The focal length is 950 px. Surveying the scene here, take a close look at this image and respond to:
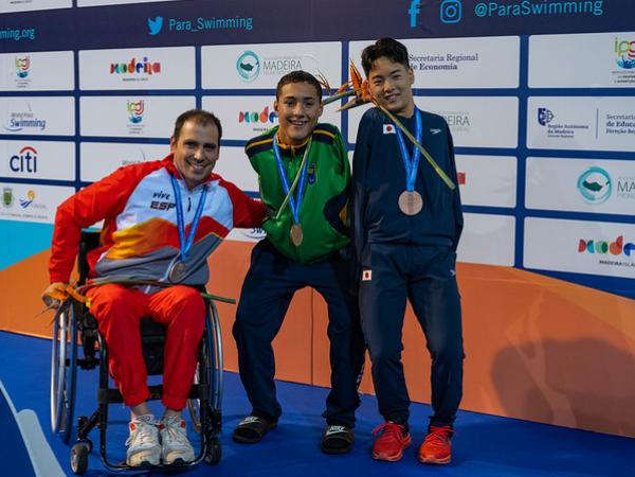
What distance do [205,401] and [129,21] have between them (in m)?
2.55

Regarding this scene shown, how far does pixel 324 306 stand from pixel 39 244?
1.93m

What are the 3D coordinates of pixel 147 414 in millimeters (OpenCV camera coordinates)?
(-616, 639, 3439)

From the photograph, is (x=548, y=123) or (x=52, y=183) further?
(x=52, y=183)

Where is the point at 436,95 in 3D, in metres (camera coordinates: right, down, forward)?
(0.54, -0.64, 4.29)

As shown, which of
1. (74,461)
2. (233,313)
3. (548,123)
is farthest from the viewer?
(233,313)

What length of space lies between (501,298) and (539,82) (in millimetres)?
957

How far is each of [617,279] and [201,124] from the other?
1834mm

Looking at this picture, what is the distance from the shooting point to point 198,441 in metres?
3.86

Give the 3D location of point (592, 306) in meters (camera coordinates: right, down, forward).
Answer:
(1.16, 0.29, 4.03)

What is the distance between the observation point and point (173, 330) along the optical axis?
11.2ft

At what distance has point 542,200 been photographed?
4.11 metres

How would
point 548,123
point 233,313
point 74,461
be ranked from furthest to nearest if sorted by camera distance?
1. point 233,313
2. point 548,123
3. point 74,461

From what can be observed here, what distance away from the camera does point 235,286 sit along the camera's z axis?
4920mm

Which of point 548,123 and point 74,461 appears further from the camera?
point 548,123

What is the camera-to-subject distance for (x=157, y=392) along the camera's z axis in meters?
3.47

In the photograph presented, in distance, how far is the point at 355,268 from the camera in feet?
12.3

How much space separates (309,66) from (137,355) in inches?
72.9

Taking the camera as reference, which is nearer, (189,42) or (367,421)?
(367,421)

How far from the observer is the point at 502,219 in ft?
13.8

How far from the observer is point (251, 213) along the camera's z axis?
3877mm

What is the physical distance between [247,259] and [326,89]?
975 mm

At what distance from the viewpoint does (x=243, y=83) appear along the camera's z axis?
480 cm
